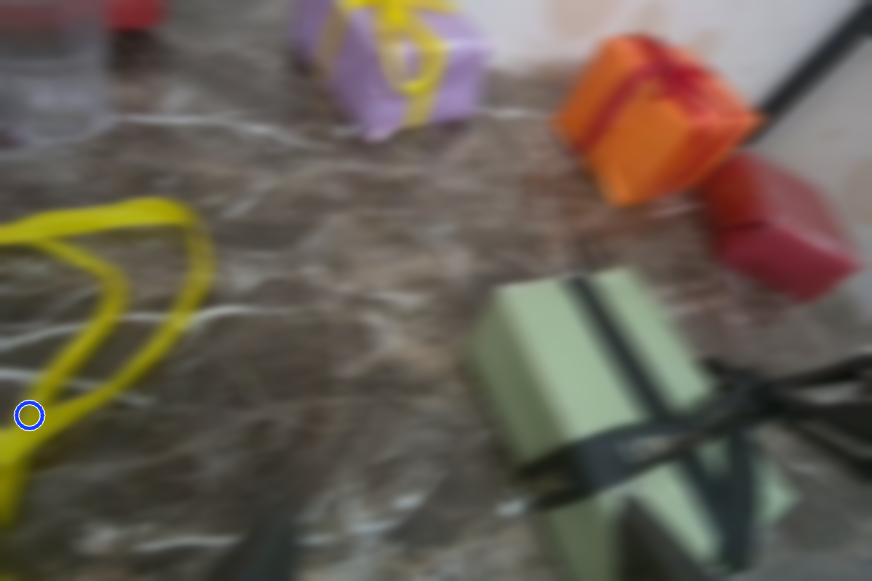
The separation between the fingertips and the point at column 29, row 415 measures 21cm.
